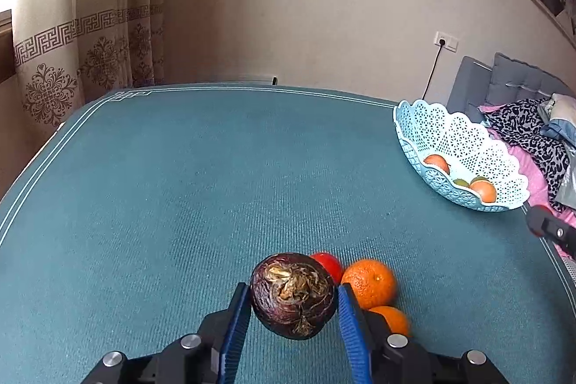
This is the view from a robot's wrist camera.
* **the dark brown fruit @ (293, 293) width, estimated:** 4.1 centimeters
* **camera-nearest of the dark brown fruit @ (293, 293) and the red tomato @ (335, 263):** The dark brown fruit
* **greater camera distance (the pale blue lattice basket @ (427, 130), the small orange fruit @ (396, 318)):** The pale blue lattice basket
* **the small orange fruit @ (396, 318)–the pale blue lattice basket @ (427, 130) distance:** 32.9 centimeters
